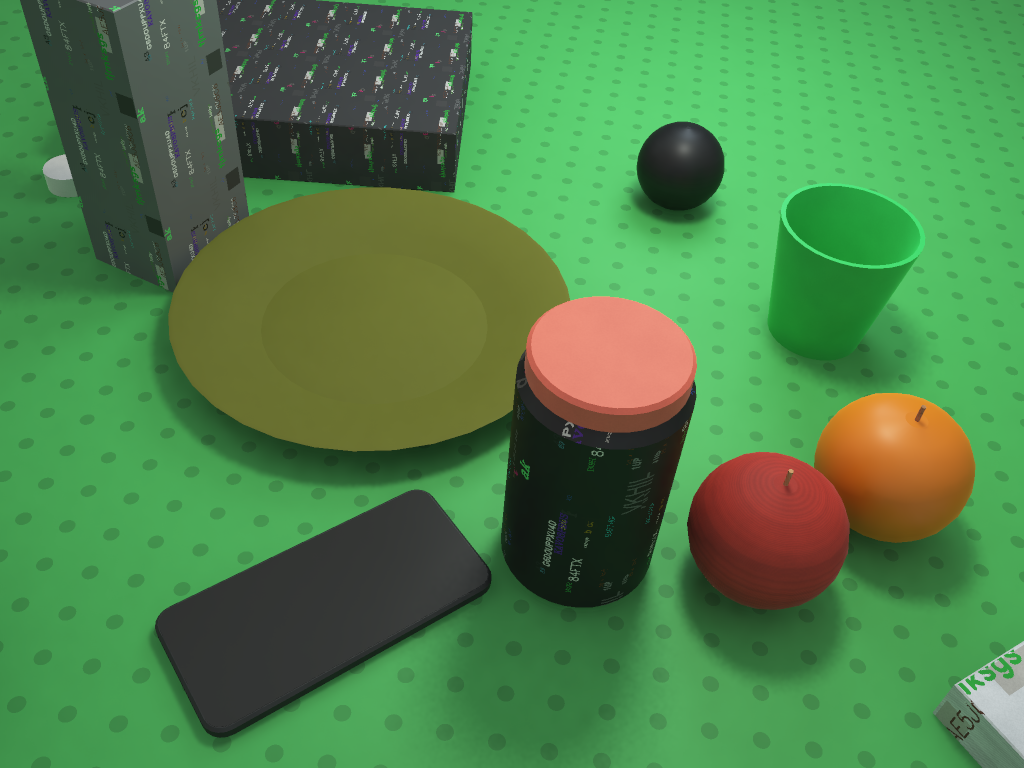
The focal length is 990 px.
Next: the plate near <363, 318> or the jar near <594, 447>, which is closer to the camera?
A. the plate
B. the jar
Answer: B
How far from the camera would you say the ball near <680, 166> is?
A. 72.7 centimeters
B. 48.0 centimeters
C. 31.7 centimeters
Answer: A
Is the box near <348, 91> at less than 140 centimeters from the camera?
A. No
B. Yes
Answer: B
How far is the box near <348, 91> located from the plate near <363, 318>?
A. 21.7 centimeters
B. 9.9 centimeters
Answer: A
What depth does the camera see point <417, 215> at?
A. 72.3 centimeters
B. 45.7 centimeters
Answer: A
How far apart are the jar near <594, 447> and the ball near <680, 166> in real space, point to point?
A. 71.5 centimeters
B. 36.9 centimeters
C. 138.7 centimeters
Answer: B
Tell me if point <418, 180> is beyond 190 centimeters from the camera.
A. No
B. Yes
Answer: A
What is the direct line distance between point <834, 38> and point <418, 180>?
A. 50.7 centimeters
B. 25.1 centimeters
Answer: A
